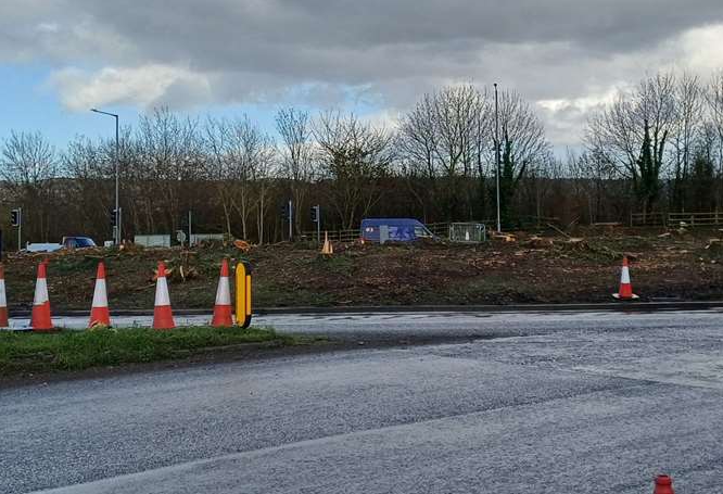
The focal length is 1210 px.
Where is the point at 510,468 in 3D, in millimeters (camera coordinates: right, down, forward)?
(1008, 1476, 8269)

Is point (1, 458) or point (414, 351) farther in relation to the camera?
point (414, 351)

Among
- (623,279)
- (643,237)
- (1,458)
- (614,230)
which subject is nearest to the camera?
(1,458)

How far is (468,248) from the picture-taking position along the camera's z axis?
39316 mm

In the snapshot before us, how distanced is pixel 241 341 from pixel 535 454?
306 inches

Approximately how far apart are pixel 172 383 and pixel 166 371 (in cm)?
113

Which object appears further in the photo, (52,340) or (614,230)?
(614,230)

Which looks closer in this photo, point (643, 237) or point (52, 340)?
point (52, 340)

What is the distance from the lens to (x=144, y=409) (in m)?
11.1

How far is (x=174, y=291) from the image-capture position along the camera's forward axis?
30.5m

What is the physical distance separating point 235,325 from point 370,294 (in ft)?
40.6

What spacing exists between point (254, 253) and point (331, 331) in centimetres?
2008

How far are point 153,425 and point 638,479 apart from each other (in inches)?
165

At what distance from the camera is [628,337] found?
17.1m

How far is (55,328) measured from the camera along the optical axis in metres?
18.6

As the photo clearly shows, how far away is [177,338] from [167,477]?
7.60 meters

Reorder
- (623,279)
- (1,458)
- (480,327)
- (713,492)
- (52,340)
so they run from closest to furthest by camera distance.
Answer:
(713,492), (1,458), (52,340), (480,327), (623,279)

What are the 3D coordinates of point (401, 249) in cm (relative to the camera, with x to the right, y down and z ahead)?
(133, 5, 4025)

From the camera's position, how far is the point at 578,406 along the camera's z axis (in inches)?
422

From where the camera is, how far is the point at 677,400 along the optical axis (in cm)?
1095

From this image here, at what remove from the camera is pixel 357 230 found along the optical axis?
260 feet

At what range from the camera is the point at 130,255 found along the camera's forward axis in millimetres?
38866

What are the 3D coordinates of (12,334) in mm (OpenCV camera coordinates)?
(-4307, 1063, 15543)
